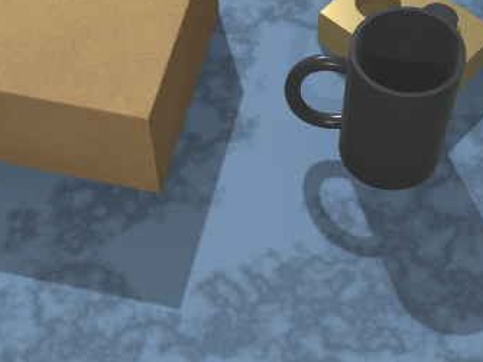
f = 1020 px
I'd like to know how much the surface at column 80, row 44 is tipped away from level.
0 degrees
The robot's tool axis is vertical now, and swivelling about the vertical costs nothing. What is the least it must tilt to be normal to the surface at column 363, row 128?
90 degrees
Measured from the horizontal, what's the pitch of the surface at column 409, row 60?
90 degrees
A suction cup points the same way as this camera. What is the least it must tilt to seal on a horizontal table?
32 degrees
